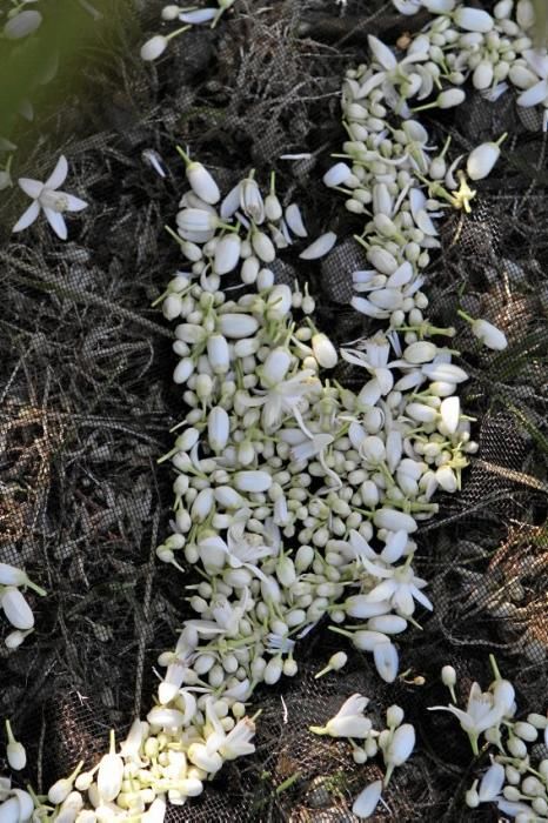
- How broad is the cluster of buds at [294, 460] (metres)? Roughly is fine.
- 0.13 metres
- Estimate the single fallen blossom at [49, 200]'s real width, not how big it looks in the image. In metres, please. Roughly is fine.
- 0.04 metres
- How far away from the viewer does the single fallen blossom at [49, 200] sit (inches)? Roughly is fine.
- 27 inches
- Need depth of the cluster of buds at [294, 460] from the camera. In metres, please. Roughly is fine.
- 0.69 metres
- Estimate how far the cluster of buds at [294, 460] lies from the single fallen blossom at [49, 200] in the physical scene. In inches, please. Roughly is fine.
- 6 inches
